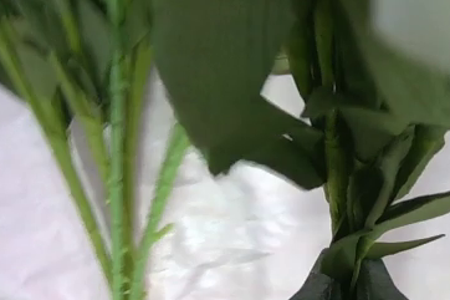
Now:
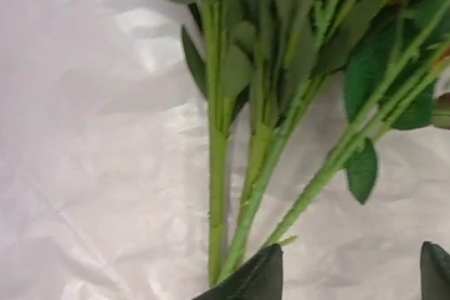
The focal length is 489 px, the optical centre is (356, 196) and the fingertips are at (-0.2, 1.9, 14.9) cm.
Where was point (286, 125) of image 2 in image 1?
[116, 112]
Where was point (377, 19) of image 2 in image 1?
out of view
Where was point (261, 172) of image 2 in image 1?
[110, 167]
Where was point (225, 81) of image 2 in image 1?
[31, 83]
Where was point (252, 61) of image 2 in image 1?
[47, 56]
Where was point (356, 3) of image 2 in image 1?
out of view
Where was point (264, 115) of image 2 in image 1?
[84, 108]
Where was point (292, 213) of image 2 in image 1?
[158, 200]
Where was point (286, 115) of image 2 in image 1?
[109, 102]
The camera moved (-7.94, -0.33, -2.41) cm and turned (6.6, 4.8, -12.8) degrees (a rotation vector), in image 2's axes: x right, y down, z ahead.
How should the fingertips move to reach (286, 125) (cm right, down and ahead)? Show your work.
Same point in image 1: (116, 112)
Lens distortion: small
With the camera's turn undone = (116, 112) rotated by (-6.6, -4.8, 12.8) degrees = (88, 110)
Parallax in x = 88 - 286 = -198 px
Pixels from centre = 88 - 356 = -268 px
Depth = (focal length * move right - pixels from centre * move ahead) / parallax = (489 * (-7.94) - (-268) * (-2.41)) / (-198) = (-3882.66 - 645.88) / (-198) = -4528.54 / (-198) = 22.9 cm
Right of the camera = (x - centre x) * depth / focal length = (286 - 356) * 22.9 / 489 = -3.3 cm
Down from the camera = (y - centre y) * depth / focal length = (125 - 196) * 22.9 / 489 = -3.3 cm
From the fingertips = (right, down, depth) - fingertips = (-3.3, -3.3, 22.9) - (-0.2, 1.9, 14.9) = (-3.1, -5.2, 8.0) cm
If I closed now, would that point be between the fingertips? no
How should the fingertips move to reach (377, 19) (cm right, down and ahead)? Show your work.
Same point in image 1: out of view, so can't triangulate
Depth by eye ≈ 22.4 cm
Right of the camera = (x - centre x) * depth / focal length = (377 - 356) * 22.4 / 489 = 1.0 cm
Down from the camera = (y - centre y) * depth / focal length = (19 - 196) * 22.4 / 489 = -8.1 cm
From the fingertips = (right, down, depth) - fingertips = (1.0, -8.1, 22.4) - (-0.2, 1.9, 14.9) = (1.2, -10.0, 7.5) cm
If I closed now, would that point be between the fingertips? no
